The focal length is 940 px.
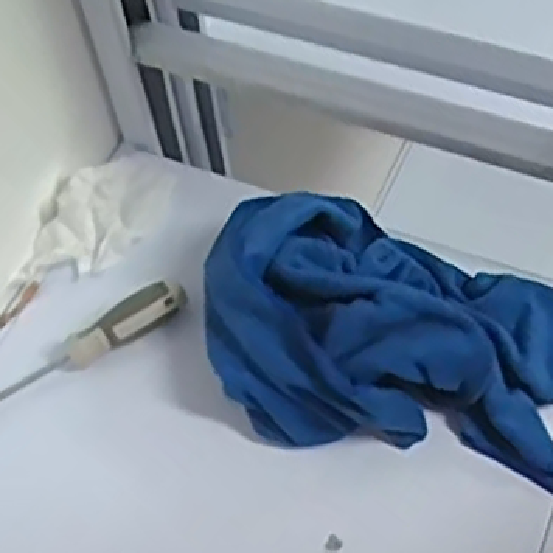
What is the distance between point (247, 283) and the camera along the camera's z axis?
575mm

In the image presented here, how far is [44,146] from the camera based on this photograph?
0.67m

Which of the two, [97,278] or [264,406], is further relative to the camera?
[97,278]

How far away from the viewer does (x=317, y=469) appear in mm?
587

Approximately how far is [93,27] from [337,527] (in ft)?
1.23

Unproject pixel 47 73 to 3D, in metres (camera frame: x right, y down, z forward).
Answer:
(-0.158, -0.140, 0.656)

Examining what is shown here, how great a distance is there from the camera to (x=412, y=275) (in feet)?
1.99

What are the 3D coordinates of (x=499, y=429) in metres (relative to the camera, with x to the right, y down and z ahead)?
(0.139, 0.095, 0.578)

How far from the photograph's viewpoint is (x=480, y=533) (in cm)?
56.9

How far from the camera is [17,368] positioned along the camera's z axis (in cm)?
65.2

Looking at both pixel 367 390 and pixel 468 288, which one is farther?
pixel 468 288

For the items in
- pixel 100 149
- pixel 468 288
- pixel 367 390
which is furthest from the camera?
pixel 100 149

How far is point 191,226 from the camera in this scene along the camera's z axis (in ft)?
2.36

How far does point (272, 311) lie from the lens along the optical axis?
56.8 cm

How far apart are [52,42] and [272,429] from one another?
303 millimetres

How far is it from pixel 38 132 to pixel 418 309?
0.30m

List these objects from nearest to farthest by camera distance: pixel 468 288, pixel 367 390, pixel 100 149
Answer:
pixel 367 390, pixel 468 288, pixel 100 149

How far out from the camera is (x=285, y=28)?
0.68 metres

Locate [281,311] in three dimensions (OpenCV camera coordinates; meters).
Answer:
(0.003, 0.021, 0.567)

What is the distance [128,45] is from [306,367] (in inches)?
10.75

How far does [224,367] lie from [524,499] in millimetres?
202

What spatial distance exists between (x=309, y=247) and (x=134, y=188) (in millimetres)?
181

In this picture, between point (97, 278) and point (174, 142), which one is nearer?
point (97, 278)
